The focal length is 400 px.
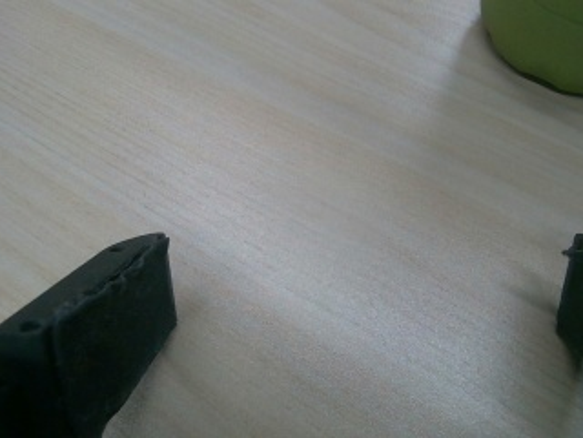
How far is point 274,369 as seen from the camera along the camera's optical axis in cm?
9.4

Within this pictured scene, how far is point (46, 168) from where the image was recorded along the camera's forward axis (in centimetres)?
12.4

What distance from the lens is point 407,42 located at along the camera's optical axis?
138 millimetres

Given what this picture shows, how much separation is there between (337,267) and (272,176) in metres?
0.034

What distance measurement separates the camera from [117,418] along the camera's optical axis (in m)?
0.092

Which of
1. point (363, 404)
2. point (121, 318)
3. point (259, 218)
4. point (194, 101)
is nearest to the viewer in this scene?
point (121, 318)

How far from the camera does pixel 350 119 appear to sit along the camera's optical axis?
12.5 cm

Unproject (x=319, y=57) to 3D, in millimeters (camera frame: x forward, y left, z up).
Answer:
(138, -10, 56)

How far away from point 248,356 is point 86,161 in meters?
0.077

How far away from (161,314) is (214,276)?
0.025 metres

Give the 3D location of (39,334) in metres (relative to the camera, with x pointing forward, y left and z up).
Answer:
(0.054, 0.032, -0.015)

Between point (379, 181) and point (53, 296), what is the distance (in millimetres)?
84

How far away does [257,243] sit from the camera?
0.357 ft

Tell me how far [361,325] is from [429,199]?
4.1 centimetres

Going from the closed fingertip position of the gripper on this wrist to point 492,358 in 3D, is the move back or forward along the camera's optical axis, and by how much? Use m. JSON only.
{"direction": "back", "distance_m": 0.020}

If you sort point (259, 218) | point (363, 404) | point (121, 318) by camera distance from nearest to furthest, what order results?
point (121, 318) < point (363, 404) < point (259, 218)

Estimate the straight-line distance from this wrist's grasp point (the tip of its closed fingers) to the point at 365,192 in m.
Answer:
0.017

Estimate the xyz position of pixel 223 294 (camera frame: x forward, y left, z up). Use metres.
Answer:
(0.103, 0.017, -0.019)

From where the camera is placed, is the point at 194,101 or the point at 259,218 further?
the point at 194,101

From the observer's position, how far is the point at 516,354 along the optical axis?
0.299 feet

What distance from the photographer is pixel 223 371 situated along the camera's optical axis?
95 millimetres

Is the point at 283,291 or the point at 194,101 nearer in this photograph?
the point at 283,291

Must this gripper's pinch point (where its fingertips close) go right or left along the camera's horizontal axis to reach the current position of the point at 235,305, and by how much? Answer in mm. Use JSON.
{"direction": "left", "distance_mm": 33}

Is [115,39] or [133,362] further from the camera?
[115,39]

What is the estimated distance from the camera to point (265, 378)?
3.68 inches

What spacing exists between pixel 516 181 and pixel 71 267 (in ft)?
0.413

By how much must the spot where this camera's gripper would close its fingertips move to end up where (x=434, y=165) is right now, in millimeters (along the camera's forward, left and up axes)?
(4, -24, 25)
